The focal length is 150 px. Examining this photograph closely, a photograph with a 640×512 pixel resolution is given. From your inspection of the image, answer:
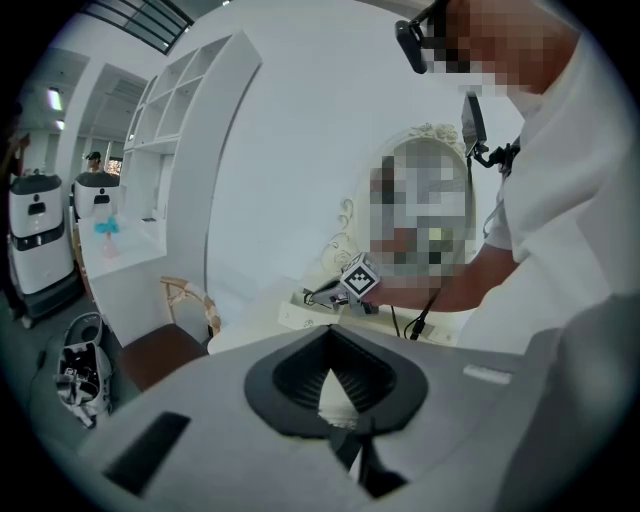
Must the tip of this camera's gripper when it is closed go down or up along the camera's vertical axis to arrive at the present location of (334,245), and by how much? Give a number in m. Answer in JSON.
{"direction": "up", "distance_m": 0.091}

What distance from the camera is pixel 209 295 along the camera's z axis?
86.8 cm

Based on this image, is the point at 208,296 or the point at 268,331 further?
the point at 208,296

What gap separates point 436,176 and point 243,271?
3.381 ft

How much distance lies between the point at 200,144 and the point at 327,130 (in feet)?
1.91

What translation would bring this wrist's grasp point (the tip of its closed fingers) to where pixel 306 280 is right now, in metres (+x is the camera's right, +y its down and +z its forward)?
(-0.076, 0.046, 0.467)

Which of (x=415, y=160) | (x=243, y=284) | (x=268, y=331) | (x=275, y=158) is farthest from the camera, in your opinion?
(x=243, y=284)

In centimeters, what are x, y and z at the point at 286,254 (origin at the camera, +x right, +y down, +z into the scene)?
(-17.3, -0.2, 68.3)

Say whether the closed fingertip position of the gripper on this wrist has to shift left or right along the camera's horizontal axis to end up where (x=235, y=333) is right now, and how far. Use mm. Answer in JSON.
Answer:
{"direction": "left", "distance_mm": 239}

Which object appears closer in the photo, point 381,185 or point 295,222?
point 381,185

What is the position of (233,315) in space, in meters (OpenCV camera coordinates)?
(-0.595, 0.399, 0.867)

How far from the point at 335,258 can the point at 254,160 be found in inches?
23.51

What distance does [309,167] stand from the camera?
0.57 metres

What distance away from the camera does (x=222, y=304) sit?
86.2 cm

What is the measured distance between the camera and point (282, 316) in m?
0.42

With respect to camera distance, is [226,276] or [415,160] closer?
[415,160]

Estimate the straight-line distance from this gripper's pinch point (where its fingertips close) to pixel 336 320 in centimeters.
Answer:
34.7

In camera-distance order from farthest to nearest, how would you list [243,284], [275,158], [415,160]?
[243,284] → [275,158] → [415,160]

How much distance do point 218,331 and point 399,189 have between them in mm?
885

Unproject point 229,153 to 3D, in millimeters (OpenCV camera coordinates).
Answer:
(-493, -531, 624)

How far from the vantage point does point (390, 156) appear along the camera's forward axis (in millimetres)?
493

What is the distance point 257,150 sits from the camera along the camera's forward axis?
59.7 centimetres

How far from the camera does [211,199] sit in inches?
27.13

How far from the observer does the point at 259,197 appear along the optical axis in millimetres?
649

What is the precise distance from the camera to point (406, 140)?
18.15 inches

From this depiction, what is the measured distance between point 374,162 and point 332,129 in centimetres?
22.3

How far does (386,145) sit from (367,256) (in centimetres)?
47.3
